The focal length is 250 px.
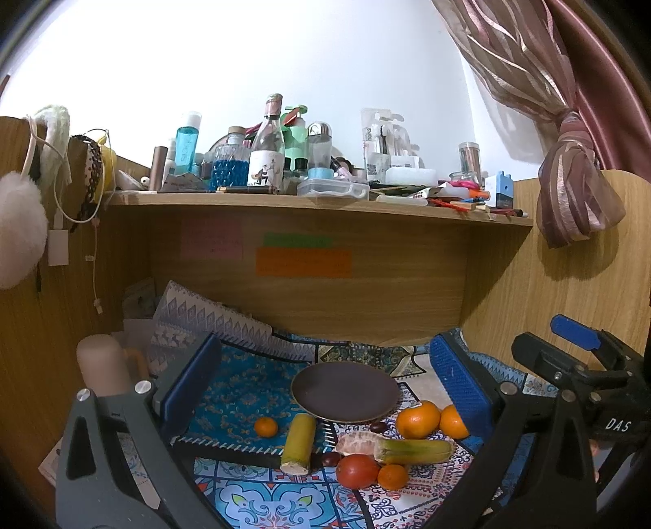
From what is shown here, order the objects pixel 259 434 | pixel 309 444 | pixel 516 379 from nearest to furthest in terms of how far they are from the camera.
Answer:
pixel 309 444 → pixel 259 434 → pixel 516 379

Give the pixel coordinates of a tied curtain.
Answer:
(577, 187)

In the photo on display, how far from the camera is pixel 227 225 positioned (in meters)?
0.495

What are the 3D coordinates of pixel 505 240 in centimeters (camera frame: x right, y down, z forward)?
(39.1, -4.9, 44.2)

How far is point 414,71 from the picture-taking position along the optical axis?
515 mm

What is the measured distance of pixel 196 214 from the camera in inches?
18.91

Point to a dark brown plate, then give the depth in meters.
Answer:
(345,392), 0.417 meters

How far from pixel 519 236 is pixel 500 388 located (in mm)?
485

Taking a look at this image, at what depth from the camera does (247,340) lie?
16.35 inches

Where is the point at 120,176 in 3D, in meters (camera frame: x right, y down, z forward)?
(-0.312, -0.131, 0.268)

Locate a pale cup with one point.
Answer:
[103,366]

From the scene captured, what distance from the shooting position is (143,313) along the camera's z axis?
16.39 inches

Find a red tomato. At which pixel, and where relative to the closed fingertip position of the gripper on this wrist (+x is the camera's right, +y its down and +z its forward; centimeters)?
(357, 471), offset (3.5, 19.4, 7.2)

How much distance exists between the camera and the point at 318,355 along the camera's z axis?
0.531m

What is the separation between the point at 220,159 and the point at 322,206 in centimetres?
17.1

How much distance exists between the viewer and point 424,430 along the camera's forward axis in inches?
10.64

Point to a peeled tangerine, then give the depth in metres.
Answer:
[358,443], 0.273 metres

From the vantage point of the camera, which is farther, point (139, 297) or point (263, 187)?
point (139, 297)

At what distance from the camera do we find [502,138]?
45.7 centimetres

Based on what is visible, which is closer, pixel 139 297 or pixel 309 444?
pixel 309 444

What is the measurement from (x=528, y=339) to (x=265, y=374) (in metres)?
0.444

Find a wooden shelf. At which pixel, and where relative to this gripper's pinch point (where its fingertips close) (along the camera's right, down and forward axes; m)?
(317, 203), offset (-0.009, -0.108, 0.172)

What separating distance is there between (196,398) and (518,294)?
0.550m
